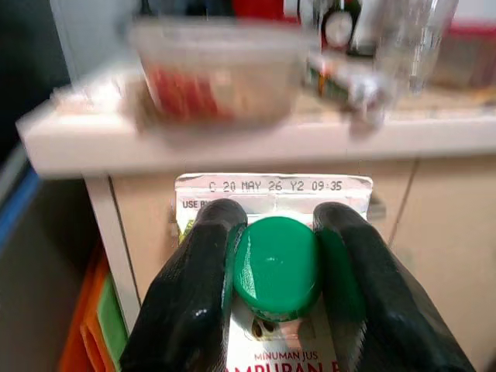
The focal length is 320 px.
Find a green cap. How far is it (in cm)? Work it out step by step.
Location: (276, 266)
Endpoints: (277, 217), (277, 321)
Span in pixels = 321 - 217 = 104 px
Real span: about 2.9 cm
Distance from the camera = focal length * real span / span in pixels = 320 * 2.9 / 104 = 8.9 cm
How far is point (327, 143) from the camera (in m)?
0.258
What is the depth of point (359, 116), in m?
0.249
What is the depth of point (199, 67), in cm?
18.8
